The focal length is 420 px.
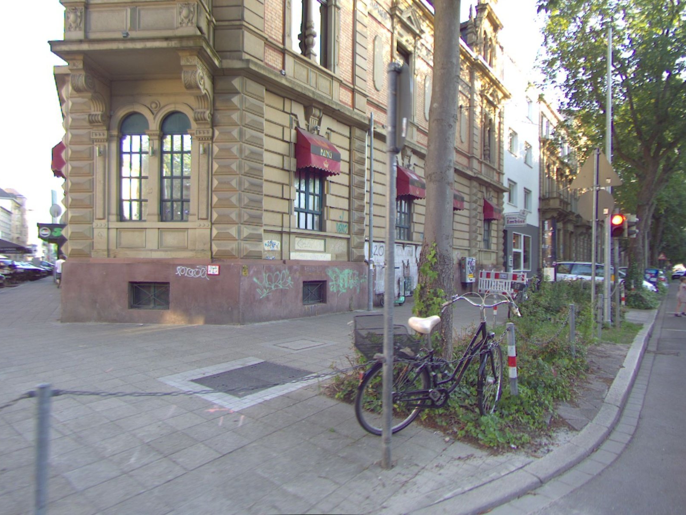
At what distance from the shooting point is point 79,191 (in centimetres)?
862

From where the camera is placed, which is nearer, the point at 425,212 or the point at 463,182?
the point at 425,212

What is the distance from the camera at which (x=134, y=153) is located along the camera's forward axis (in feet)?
28.4

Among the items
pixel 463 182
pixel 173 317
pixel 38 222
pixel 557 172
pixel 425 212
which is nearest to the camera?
pixel 425 212

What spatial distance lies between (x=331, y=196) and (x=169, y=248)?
436 cm

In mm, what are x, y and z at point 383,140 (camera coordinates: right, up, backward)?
(286, 798, -3018)

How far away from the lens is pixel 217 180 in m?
8.37

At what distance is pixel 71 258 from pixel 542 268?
42.7 ft

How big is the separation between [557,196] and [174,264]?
93.1 ft

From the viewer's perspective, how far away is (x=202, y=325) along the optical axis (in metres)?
7.89

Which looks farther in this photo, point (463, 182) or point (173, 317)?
point (463, 182)

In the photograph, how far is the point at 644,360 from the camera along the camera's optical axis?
7.42 metres

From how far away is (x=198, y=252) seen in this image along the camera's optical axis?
846 cm

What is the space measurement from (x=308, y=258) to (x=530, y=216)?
2264cm

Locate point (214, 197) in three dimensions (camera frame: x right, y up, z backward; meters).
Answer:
(-2.60, 1.17, -8.39)

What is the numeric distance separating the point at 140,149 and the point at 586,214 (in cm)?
902

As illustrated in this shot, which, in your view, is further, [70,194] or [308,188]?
[308,188]

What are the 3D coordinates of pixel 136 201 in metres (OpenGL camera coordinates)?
(-4.38, 1.14, -8.71)

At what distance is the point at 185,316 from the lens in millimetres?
8372

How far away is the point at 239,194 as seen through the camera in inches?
335

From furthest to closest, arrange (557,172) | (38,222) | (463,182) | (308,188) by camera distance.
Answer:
(557,172)
(38,222)
(463,182)
(308,188)

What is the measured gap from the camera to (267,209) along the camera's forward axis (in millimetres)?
9309

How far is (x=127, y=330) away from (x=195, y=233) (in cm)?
224
